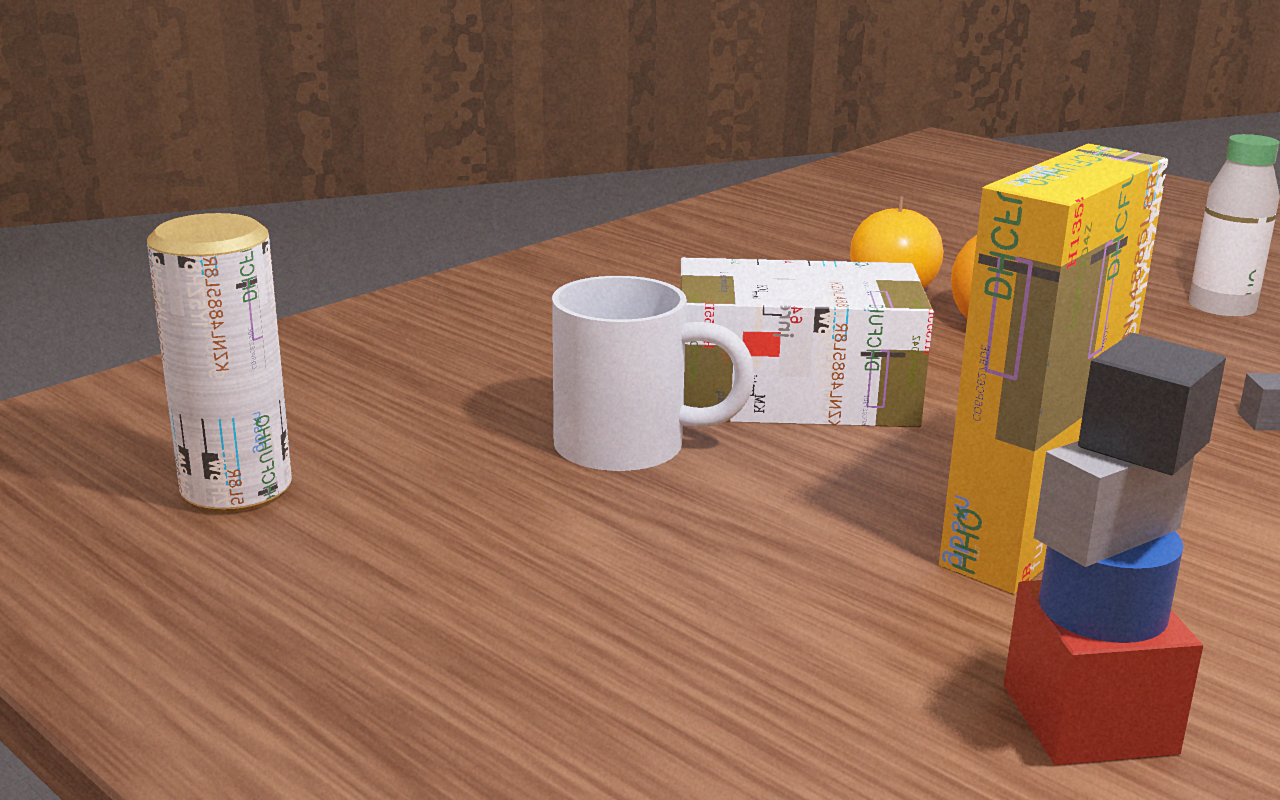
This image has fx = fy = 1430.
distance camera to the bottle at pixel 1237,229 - 36.3 inches.
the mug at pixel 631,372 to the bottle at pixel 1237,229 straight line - 18.0 inches.
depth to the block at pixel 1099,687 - 19.8 inches.
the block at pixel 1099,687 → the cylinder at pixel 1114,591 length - 1.4 inches.
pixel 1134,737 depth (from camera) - 20.3 inches.
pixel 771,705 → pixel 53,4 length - 129.7 inches.
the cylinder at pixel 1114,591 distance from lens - 19.5 inches.
